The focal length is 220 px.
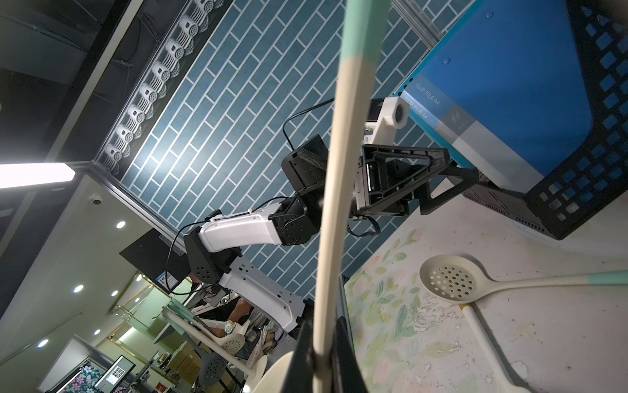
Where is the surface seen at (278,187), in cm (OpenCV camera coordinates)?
(-13.3, -5.3, 77.9)

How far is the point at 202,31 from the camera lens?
0.67 meters

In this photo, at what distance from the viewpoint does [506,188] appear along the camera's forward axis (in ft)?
1.17

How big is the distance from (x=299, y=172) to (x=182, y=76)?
633mm

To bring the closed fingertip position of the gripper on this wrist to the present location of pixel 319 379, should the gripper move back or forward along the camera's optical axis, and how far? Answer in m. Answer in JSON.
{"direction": "back", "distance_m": 0.023}

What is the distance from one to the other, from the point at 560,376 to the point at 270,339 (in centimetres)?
89.7

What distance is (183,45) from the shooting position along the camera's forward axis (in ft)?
2.23

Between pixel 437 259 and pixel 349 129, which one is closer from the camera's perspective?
pixel 349 129

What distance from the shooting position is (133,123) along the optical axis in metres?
0.73

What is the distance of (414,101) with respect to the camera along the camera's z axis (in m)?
0.40

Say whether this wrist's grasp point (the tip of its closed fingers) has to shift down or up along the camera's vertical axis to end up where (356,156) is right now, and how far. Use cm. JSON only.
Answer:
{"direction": "up", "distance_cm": 6.1}

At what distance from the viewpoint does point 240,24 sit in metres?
0.67

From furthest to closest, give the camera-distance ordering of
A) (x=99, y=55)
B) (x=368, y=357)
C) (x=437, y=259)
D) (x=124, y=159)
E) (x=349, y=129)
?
(x=99, y=55) > (x=124, y=159) > (x=368, y=357) > (x=437, y=259) > (x=349, y=129)

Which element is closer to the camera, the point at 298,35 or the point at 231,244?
the point at 231,244

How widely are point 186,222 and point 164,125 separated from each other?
31.4 cm

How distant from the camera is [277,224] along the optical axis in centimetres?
37.6

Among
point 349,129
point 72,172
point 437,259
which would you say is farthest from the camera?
point 72,172

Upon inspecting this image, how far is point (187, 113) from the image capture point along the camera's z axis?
2.372 feet

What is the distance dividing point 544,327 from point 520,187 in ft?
0.60

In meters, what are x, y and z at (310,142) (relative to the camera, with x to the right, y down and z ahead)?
(-0.008, -0.082, 0.318)

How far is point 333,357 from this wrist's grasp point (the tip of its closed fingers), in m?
0.03

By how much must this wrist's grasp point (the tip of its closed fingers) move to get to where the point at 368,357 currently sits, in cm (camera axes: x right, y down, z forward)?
(11.0, 25.6, 37.9)

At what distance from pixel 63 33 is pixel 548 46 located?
273.8 centimetres

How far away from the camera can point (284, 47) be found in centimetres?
68.7

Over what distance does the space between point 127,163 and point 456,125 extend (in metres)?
0.97

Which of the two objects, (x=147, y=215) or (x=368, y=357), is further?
(x=147, y=215)

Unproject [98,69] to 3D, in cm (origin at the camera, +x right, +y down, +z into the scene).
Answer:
(-157.8, -89.9, 159.1)
